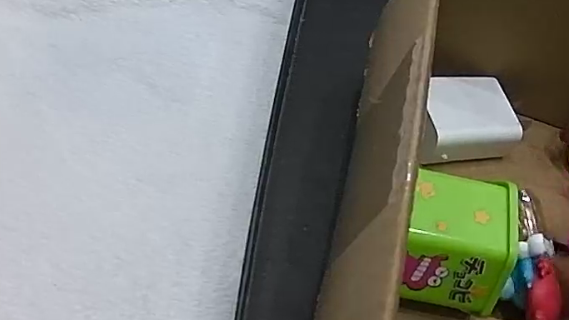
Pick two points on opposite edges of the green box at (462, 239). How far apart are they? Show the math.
True size ~ 4.6 cm
Edge pixels: (452, 307), (472, 180)
Apparent size = sqrt((472 - 452)**2 + (307 - 180)**2) = 129 px
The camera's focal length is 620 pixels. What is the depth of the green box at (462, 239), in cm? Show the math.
Depth = focal length * true size / apparent size = 620 * 4.6 / 129 = 22.1 cm
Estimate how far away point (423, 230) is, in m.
0.202
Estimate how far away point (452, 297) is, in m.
0.218
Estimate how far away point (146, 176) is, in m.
0.243
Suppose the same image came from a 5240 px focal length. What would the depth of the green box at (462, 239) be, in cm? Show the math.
Depth = focal length * true size / apparent size = 5240 * 4.6 / 129 = 186.9 cm
